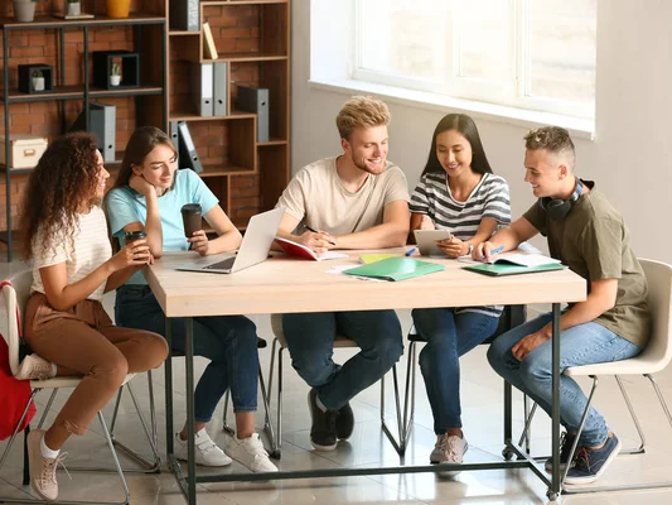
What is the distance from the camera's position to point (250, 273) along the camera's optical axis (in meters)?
5.42

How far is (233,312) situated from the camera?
5097 mm

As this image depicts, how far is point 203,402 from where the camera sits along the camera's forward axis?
596 cm

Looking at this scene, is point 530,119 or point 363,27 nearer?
point 530,119

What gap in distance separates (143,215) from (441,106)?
13.0 feet

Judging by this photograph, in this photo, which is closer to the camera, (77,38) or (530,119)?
(530,119)

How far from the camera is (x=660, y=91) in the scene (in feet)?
26.1

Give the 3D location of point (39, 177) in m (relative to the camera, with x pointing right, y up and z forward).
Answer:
(-0.88, 0.22, 5.47)

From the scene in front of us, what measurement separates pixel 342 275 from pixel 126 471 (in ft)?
3.57

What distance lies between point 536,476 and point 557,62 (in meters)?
3.76

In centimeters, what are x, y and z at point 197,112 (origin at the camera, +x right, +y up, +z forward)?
(-87, 87, 1150)

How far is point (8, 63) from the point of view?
10.9 metres

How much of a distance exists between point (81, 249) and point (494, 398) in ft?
7.08

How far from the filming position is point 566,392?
5.58m

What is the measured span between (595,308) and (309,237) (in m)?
1.00

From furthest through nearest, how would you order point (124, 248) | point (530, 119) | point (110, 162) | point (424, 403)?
point (110, 162)
point (530, 119)
point (424, 403)
point (124, 248)

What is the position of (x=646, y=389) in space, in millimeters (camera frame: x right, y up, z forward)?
(1213, -535, 7189)

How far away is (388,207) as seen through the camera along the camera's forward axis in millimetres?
6351

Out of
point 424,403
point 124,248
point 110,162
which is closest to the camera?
point 124,248

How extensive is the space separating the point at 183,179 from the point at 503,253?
3.69 feet

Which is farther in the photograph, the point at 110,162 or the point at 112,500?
the point at 110,162

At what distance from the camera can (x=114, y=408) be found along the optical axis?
6.86 meters

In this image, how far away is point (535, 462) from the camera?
5915 mm
